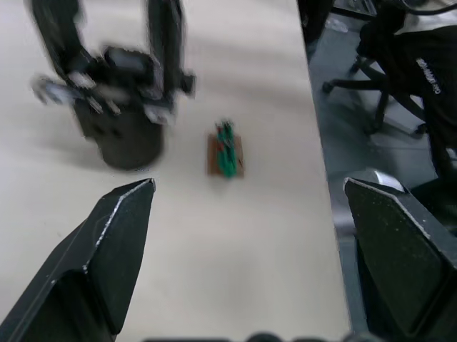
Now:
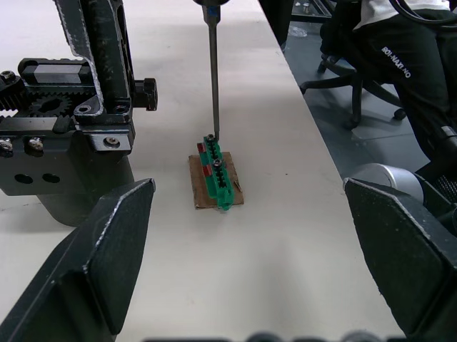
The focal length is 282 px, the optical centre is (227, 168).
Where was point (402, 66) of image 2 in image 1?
[434, 81]
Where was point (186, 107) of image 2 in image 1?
[214, 94]
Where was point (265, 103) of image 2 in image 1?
[279, 102]
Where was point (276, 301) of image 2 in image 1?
[251, 246]
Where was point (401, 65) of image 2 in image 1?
[433, 80]
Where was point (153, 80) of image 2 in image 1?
[195, 77]
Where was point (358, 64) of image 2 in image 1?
[391, 71]
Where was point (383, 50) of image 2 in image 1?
[418, 61]
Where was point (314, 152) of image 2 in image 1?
[307, 149]
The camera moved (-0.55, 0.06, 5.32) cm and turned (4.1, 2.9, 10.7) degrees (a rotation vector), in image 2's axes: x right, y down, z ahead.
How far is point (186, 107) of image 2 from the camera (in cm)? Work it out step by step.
Match in image 1: (214, 94)
Lens distortion: small
Corrected for the turn = (214, 94) rotated by (-4.1, -2.9, -10.7) degrees = (189, 120)
Parallax in y = 120 - 107 = 13 px
Pixels from centre = 120 - 168 = -48 px
Depth = (focal length * move down - pixels from centre * move ahead) / parallax = (282 * 0.06 - (-48) * 5.32) / 13 = (16.92 - (-255.36)) / 13 = 272.28 / 13 = 20.9 cm
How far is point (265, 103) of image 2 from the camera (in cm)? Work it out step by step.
Match in image 1: (279, 102)
Lens distortion: small
Corrected for the turn = (279, 102) rotated by (-4.1, -2.9, -10.7) degrees = (253, 116)
Parallax in y = 116 - 103 = 13 px
Pixels from centre = 116 - 168 = -52 px
Depth = (focal length * move down - pixels from centre * move ahead) / parallax = (282 * 0.06 - (-52) * 5.32) / 13 = (16.92 - (-276.64)) / 13 = 293.56 / 13 = 22.6 cm
